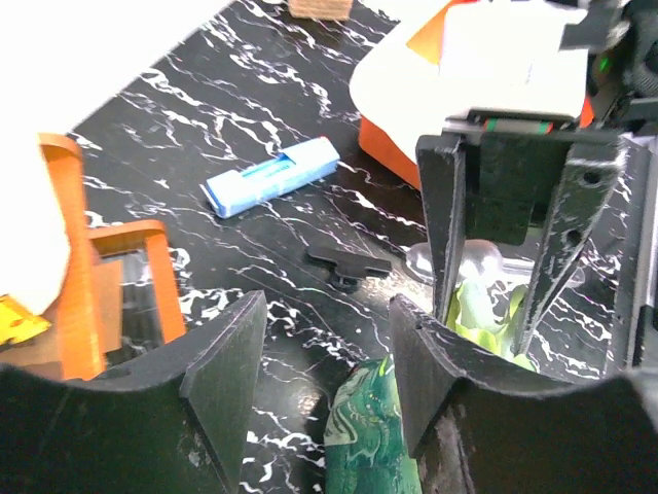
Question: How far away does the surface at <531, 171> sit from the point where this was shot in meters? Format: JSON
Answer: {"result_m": 0.20}

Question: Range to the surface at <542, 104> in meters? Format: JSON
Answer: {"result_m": 0.17}

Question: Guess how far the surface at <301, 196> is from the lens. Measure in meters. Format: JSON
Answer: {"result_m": 0.50}

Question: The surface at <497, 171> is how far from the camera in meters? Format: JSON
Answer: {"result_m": 0.21}

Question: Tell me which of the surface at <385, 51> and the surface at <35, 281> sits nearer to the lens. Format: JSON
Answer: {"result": "surface at <35, 281>"}

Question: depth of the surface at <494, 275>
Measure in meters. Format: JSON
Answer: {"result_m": 0.49}

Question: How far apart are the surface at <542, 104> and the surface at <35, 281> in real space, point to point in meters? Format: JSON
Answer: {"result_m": 0.26}

